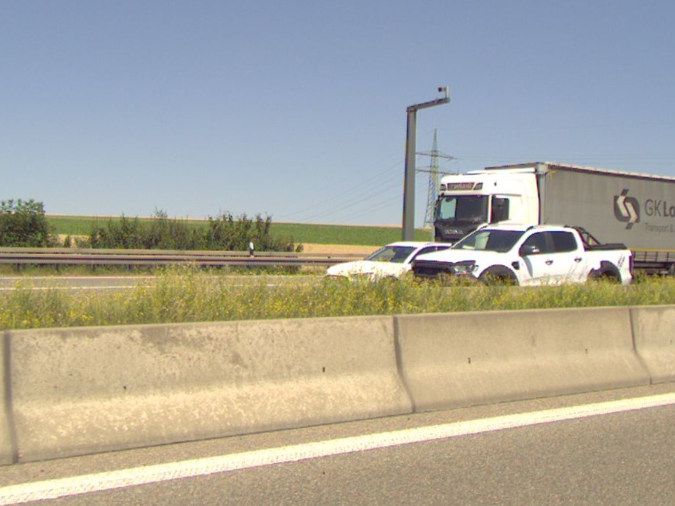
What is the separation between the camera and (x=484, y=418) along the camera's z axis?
683cm

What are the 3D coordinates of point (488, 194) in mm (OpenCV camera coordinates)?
(4762, -1841, 26536)

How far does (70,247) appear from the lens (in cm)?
2826

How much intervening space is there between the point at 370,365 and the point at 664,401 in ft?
9.56

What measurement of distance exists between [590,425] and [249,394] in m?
2.80

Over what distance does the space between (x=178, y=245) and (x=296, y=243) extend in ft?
27.2

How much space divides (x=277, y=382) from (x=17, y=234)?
77.0 ft

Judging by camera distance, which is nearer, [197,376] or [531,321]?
[197,376]

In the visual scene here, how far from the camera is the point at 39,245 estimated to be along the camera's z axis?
2500cm

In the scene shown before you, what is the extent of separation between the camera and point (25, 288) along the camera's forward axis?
7.25 m

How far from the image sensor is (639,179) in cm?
3140

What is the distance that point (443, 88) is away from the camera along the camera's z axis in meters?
36.6

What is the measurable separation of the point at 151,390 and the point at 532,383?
4012 millimetres

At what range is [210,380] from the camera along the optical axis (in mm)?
5929

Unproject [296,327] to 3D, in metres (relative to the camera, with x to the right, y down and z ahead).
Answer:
(-0.35, 0.59, 6.51)

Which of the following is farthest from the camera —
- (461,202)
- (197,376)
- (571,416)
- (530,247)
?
(461,202)

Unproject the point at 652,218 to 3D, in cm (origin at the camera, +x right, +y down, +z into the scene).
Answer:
(1170, -126, 3206)

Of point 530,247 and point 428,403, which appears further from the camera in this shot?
point 530,247

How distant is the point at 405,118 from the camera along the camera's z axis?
38.0m

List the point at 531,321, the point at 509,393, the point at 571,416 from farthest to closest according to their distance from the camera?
the point at 531,321 > the point at 509,393 > the point at 571,416

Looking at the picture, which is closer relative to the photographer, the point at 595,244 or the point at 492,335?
the point at 492,335

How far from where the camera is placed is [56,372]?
5.12 meters

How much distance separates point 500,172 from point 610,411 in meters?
20.1
